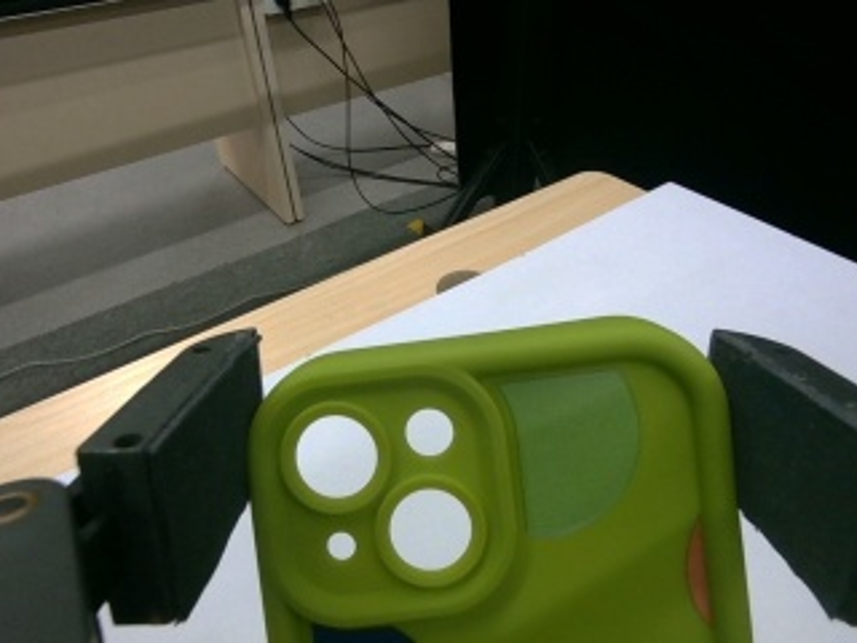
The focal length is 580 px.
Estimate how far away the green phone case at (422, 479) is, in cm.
8.5
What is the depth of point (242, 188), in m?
1.981
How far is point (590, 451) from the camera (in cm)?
8.5
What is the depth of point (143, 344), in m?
1.418
